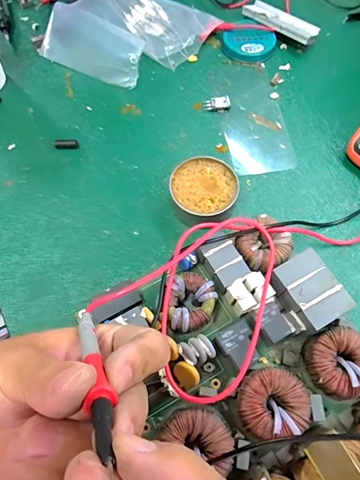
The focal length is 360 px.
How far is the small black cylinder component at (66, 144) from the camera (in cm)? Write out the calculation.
Endpoints: (54, 144), (78, 144)
Physical size ≈ 2.6 cm
Size in pixels = 78 - 54 = 24 px
Distance from the camera = focal length · physical size / size in pixels = 360 · 2.6 / 24 = 39.0 cm
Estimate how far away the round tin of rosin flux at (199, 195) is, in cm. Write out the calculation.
Endpoints: (169, 191), (239, 191)
Physical size ≈ 6.7 cm
Size in pixels = 239 - 169 = 70 px
Distance from the camera = focal length · physical size / size in pixels = 360 · 6.7 / 70 = 34.5 cm
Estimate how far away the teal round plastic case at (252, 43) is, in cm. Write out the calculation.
Endpoints: (221, 45), (276, 45)
Physical size ≈ 6.7 cm
Size in pixels = 276 - 221 = 55 px
Distance from the camera = focal length · physical size / size in pixels = 360 · 6.7 / 55 = 43.9 cm
